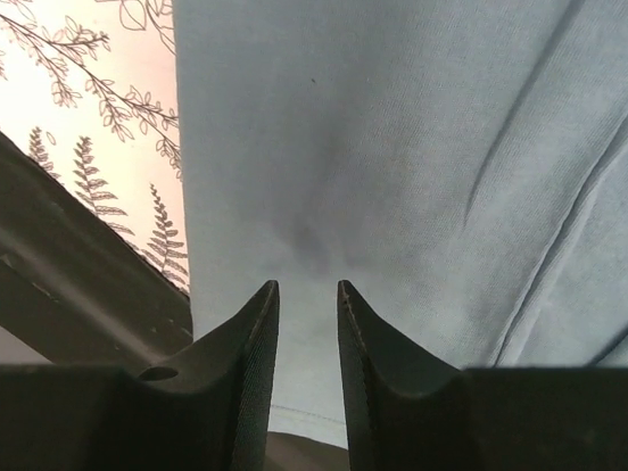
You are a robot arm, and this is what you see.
**Between point x=526, y=306 and point x=539, y=145, which is further from where the shot was taken?**
point x=526, y=306

**Estimate the camera's range to point x=329, y=22.**
0.121 m

**depth from camera for point x=595, y=24**
0.109 m

**Find the real distance, not the image one, between point x=270, y=292 and point x=509, y=454.**
0.103 m

**Is point x=509, y=454 or is point x=270, y=292 the farther one from the camera?**
point x=270, y=292

